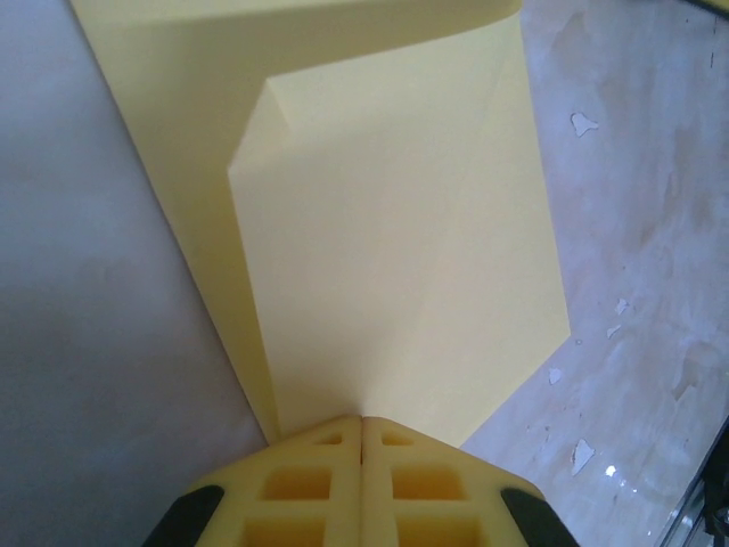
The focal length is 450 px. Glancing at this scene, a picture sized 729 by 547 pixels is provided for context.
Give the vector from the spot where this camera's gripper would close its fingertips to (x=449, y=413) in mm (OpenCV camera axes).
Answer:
(22, 0, 18)

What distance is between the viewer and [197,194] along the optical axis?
68 mm

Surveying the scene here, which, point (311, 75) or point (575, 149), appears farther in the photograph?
point (575, 149)

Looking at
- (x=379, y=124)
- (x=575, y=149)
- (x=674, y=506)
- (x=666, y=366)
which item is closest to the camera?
(x=379, y=124)

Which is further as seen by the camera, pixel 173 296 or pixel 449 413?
pixel 449 413

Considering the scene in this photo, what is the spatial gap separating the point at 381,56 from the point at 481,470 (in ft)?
0.247

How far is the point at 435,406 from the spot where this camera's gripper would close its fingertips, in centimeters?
2.3

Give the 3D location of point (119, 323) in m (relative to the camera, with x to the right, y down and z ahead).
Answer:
(-0.035, 0.007, 0.066)

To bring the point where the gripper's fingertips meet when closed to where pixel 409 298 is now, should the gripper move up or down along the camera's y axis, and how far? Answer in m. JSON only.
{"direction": "up", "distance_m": 0.030}

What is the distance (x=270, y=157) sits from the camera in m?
0.073

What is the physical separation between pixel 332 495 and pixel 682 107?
20.5 cm

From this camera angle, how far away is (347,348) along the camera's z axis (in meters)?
0.088

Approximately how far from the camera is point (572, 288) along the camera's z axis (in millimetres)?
144

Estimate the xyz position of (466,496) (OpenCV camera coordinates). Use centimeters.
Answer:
(1.6, 3.1, 6.3)

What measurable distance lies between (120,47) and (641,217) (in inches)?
7.02

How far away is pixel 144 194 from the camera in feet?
0.215

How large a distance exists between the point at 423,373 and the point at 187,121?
0.071 m

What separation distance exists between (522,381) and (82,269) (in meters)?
0.116

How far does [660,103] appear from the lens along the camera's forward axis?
16.7cm

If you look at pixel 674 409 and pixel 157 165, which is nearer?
pixel 157 165

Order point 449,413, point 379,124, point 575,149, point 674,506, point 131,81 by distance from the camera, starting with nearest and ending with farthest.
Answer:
point 131,81
point 379,124
point 449,413
point 575,149
point 674,506

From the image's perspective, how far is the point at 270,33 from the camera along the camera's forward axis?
73 millimetres

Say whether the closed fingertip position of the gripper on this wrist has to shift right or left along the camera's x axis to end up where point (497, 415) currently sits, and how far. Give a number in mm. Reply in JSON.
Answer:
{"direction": "right", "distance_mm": 39}

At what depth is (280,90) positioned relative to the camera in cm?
7.4

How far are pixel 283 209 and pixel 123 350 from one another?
33 millimetres

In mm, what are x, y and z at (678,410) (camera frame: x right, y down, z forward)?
(161, 67, 222)

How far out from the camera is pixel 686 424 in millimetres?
232
